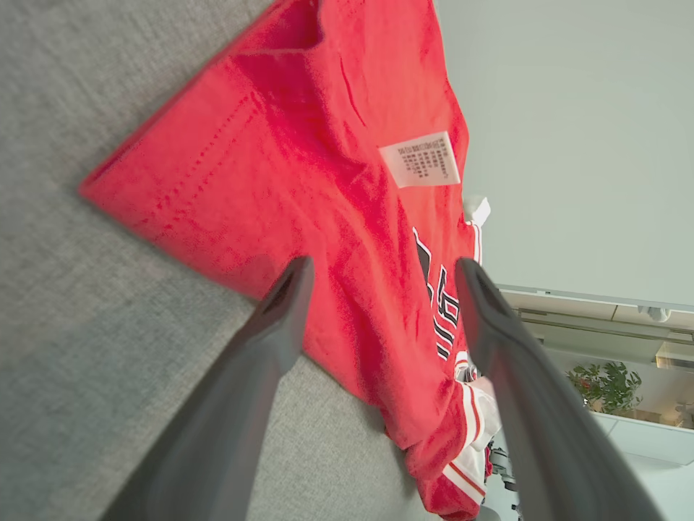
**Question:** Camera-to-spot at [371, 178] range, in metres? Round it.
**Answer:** 0.15

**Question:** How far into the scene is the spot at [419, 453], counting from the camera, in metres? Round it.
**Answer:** 0.26

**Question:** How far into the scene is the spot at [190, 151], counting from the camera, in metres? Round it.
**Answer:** 0.10

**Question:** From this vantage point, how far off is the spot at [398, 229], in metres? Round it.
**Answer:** 0.17

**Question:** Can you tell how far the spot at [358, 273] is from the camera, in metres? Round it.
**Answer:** 0.15

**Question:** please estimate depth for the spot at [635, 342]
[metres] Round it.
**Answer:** 3.01

